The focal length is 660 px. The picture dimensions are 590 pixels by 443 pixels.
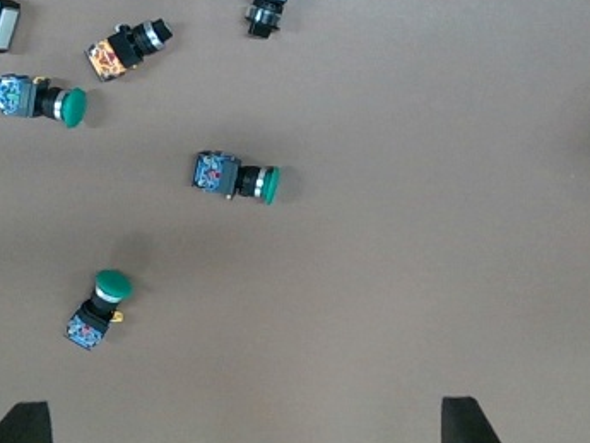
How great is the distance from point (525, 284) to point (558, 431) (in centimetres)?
17.4

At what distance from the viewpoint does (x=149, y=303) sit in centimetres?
68.9

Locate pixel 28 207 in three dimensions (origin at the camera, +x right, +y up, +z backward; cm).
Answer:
(-26.7, 1.4, -66.1)

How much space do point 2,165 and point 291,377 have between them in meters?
0.365

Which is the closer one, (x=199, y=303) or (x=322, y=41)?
(x=322, y=41)

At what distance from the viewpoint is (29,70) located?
2.039 ft

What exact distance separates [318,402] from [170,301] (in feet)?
0.628

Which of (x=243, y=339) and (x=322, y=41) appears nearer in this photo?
(x=322, y=41)

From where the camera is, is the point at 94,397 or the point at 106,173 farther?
the point at 94,397

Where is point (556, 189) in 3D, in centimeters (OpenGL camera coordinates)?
(25.8, 3.3, -65.2)

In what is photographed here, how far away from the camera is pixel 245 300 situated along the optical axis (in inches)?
27.06

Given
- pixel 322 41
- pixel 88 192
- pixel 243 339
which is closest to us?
pixel 322 41

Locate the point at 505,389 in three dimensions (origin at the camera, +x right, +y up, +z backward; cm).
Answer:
(22.2, -17.6, -71.3)

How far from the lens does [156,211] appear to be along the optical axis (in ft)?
2.167

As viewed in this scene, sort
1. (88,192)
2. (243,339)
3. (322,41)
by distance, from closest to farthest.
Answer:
(322,41) → (88,192) → (243,339)

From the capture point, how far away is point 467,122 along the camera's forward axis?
63.3 centimetres

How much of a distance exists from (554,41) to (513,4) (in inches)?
2.10

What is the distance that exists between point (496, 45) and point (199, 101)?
28.7 cm

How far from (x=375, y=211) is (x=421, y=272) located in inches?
3.17

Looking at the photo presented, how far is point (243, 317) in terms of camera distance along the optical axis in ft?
2.271

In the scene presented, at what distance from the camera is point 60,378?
0.714 m

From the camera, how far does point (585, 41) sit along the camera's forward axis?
0.611m

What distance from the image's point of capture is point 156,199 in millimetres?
657
